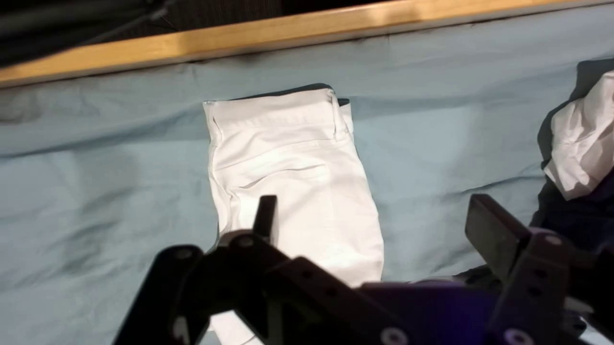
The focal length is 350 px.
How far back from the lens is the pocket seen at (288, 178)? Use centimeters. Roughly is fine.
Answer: 46
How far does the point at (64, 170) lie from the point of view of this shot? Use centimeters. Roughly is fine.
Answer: 51
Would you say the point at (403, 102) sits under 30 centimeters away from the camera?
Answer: no
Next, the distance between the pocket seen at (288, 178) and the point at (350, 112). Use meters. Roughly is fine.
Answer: 0.12
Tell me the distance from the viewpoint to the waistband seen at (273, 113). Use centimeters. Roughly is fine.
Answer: 42
